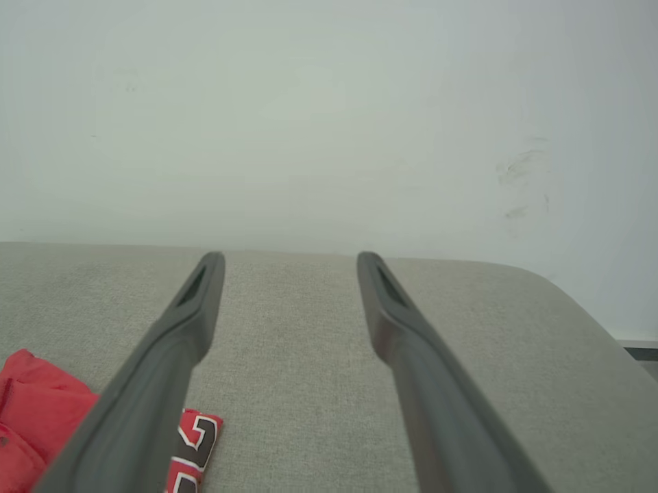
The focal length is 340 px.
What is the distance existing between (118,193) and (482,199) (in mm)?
762

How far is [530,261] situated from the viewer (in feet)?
2.45

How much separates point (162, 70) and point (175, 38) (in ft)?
0.20

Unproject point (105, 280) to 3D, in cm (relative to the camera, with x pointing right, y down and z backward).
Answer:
(-31.2, 4.8, -43.2)

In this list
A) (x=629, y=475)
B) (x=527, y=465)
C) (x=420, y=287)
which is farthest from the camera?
(x=420, y=287)

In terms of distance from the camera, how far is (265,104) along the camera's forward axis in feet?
1.99

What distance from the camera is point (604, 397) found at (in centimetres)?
33.6

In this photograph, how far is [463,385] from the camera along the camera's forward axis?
0.223ft

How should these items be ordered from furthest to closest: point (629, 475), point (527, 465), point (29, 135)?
point (29, 135), point (629, 475), point (527, 465)

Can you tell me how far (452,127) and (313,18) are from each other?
0.31 m

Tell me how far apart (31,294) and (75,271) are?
0.07 meters

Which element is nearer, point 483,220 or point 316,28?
point 316,28

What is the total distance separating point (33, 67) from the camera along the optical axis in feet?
1.86

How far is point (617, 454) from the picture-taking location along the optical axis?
28.4 cm

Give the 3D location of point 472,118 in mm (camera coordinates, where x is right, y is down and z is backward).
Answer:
(254, -230, -624)

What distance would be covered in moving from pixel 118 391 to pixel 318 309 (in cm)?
35.4

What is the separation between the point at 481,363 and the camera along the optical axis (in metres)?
0.35

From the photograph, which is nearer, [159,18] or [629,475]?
[629,475]

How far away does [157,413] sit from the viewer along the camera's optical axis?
60mm

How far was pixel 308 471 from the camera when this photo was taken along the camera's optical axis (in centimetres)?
24.5

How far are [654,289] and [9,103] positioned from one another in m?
1.42

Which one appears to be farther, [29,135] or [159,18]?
[29,135]

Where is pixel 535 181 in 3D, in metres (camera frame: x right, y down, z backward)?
(0.388, -0.124, -0.673)
